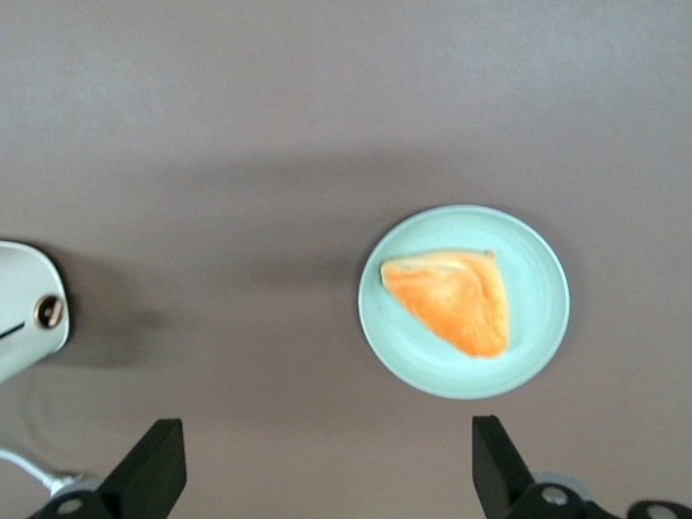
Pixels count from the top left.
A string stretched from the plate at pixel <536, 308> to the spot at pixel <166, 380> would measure 16.9 inches.
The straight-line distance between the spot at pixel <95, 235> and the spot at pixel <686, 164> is 23.5 inches.
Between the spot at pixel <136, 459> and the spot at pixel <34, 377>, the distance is 24.7 inches.
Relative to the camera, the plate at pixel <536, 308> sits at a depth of 18.6 inches.
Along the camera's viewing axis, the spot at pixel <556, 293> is 18.1 inches out.
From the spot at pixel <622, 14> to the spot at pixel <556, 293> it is 9.8 inches.
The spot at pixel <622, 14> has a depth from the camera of 15.4 inches.
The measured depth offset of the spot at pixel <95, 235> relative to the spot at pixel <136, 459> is 17.1 inches.
